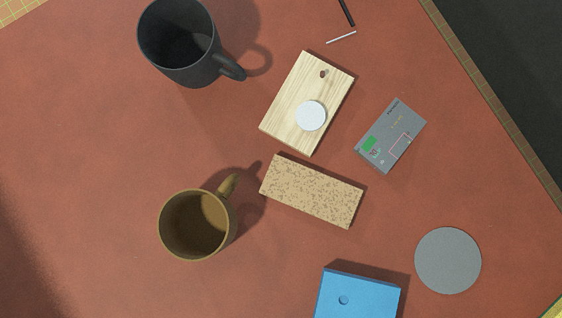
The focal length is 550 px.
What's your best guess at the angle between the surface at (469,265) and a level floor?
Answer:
Around 0 deg.
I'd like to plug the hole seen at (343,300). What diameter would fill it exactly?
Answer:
Around 0.5 in.
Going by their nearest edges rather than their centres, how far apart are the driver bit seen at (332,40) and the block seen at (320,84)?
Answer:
Around 1.1 in.
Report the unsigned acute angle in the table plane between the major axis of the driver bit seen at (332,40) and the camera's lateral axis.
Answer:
Around 22 deg.
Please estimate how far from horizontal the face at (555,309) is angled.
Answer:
Around 89 deg.
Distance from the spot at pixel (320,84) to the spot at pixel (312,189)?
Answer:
Around 5.5 in.
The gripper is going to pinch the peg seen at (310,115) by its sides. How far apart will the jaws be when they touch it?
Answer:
Around 1.5 in.
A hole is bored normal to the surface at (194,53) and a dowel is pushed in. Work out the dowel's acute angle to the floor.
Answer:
Around 90 deg.
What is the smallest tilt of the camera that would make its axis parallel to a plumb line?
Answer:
Around 6 deg.
